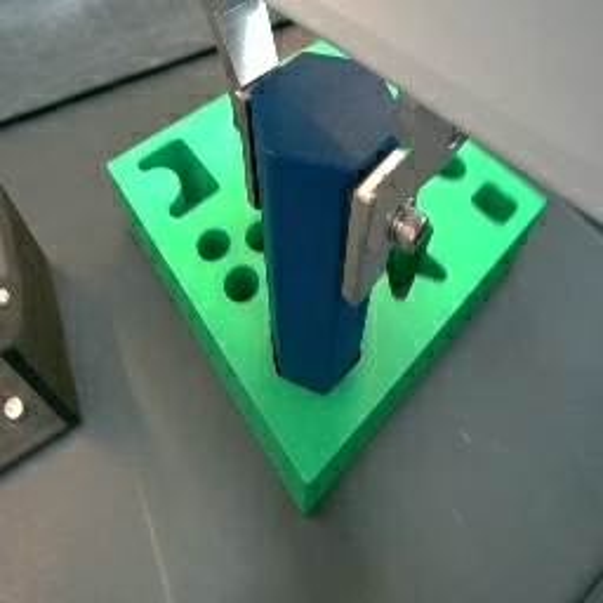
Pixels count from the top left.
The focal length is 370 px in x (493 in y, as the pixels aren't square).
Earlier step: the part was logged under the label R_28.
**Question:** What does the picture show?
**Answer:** A gripper holds a dark blue hexagonal peg at a green block with variously shaped holes, on a grey surface.

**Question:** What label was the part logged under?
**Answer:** The part was logged under the label R_28.

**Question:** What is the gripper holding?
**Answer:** A dark blue hexagonal peg

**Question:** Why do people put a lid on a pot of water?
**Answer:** A lid keeps the heat in, so the water boils faster.

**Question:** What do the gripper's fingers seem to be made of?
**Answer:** Metal

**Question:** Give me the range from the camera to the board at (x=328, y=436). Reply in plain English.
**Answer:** The estimated depth of the board at (x=328, y=436) from the camera is 7.2 inches.

